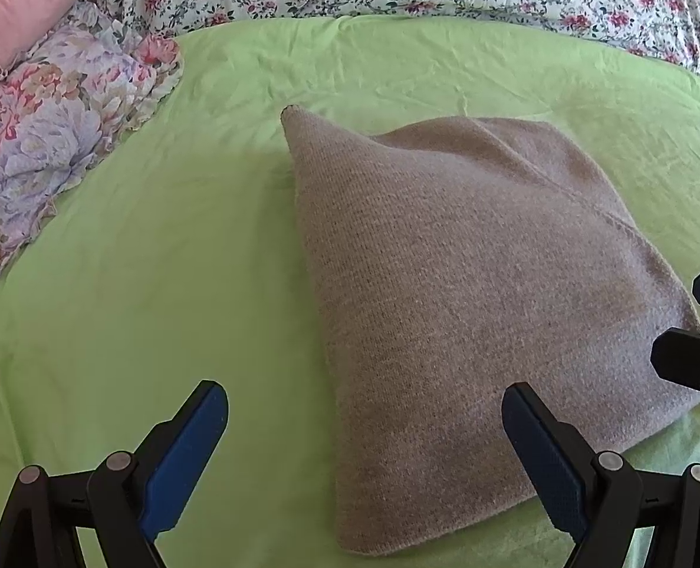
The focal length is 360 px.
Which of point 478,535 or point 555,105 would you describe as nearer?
point 478,535

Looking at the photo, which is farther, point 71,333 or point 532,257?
point 71,333

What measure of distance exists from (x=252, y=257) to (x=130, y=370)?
11.8cm

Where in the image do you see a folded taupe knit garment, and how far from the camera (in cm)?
[466, 300], 15.0 cm

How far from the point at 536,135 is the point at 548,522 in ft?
0.883

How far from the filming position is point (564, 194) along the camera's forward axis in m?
0.202

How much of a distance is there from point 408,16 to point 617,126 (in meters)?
0.351

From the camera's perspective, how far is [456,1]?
0.412 m

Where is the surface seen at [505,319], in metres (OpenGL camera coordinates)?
(0.067, -0.015, -0.148)

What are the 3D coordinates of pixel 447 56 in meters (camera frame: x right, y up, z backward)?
(0.137, 0.328, -0.440)

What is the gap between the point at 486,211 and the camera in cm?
17.2

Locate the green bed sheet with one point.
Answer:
(136,271)

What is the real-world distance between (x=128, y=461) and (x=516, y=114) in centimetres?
48.3

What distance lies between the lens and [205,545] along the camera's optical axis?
138 millimetres

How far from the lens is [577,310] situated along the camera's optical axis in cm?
15.1

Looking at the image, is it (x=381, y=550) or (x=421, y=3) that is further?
(x=421, y=3)

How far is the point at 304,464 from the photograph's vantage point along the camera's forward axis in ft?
0.541

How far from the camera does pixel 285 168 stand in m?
0.322

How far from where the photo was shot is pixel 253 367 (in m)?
0.201
